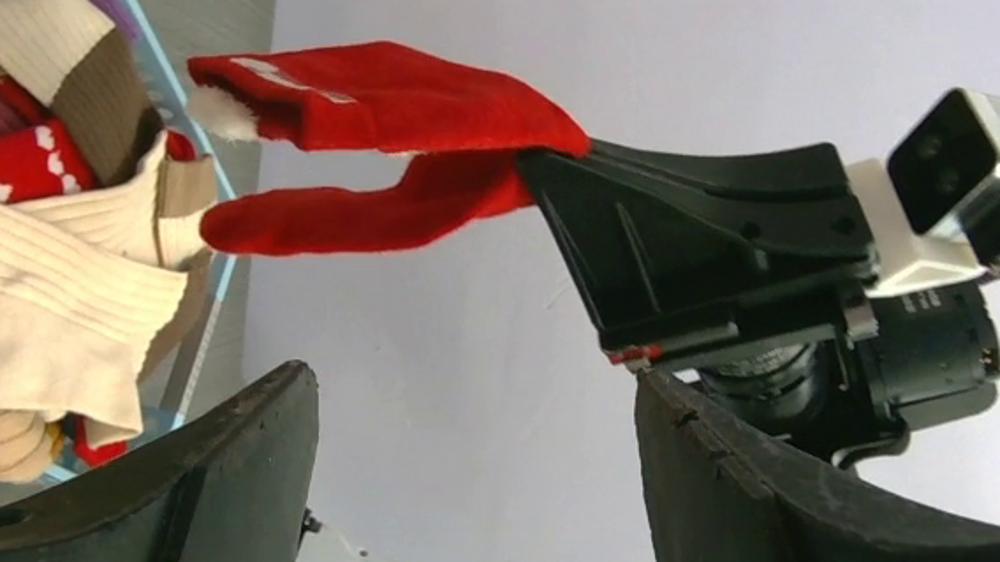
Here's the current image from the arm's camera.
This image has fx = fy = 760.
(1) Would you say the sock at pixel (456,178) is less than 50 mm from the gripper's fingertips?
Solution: no
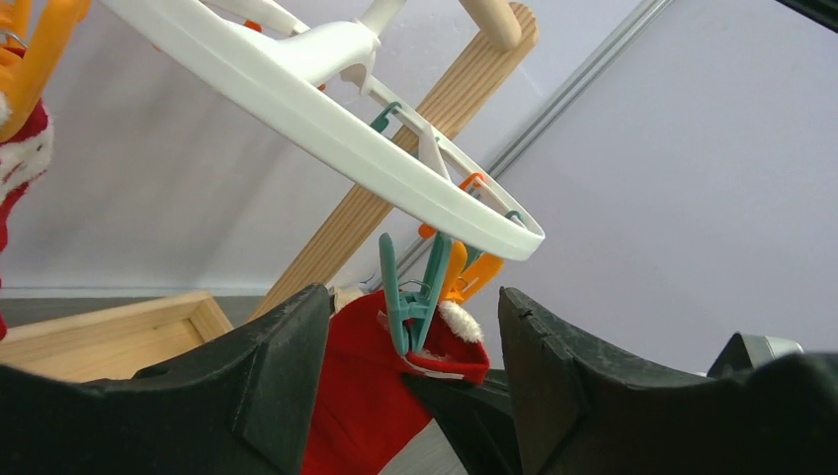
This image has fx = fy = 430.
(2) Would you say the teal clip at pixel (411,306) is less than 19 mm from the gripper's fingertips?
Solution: no
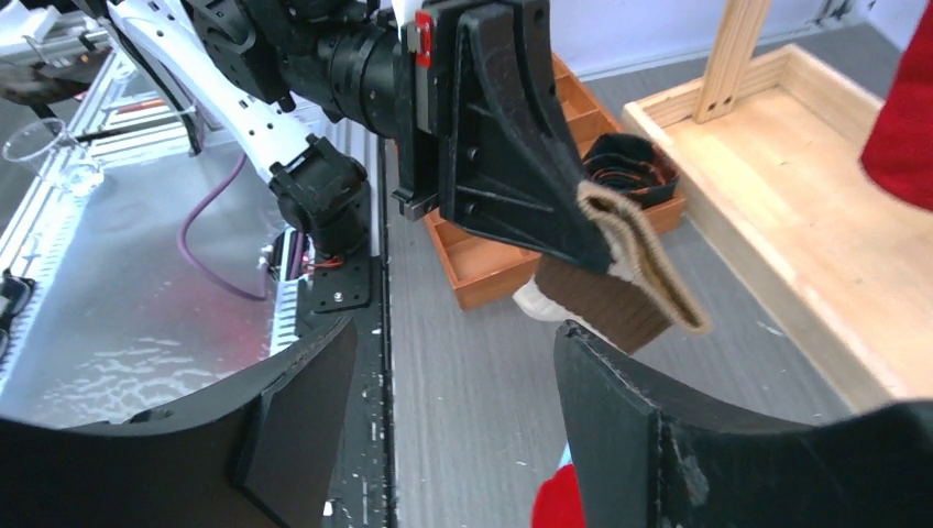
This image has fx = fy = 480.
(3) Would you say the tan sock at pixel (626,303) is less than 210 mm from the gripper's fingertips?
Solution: yes
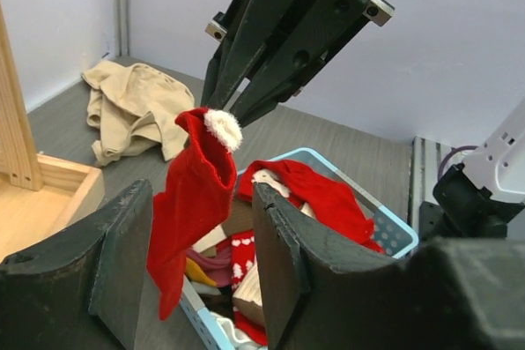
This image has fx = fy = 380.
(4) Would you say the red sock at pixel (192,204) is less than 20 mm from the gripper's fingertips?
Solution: no
